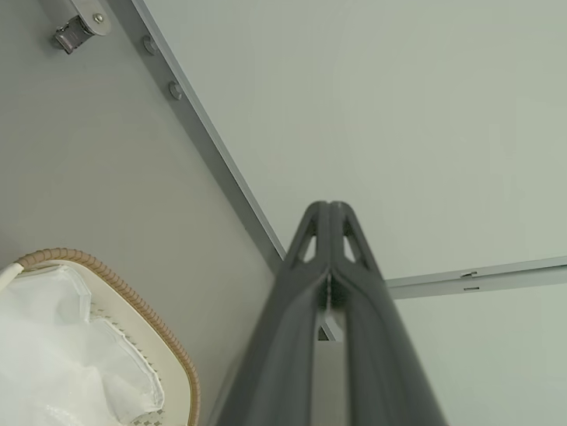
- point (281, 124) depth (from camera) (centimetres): 79.3
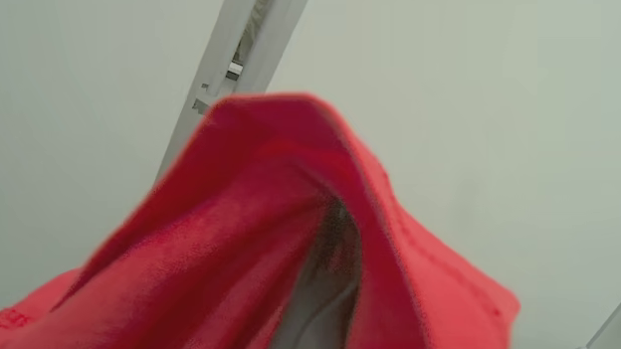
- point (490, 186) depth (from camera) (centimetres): 79.9
